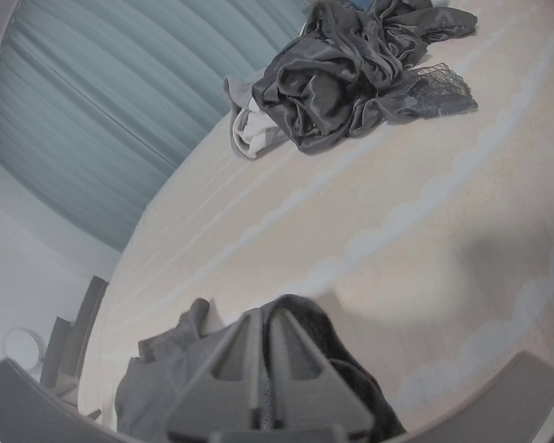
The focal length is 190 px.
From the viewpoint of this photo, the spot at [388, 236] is 9.8 centimeters away.
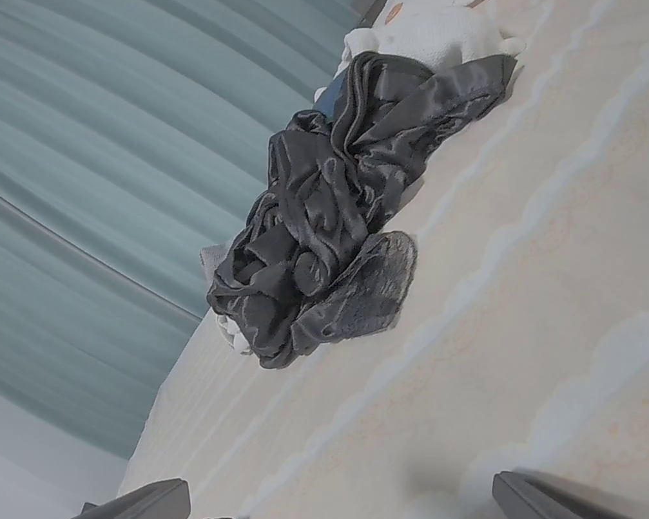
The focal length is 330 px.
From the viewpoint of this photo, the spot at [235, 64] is 127.8 centimeters away.
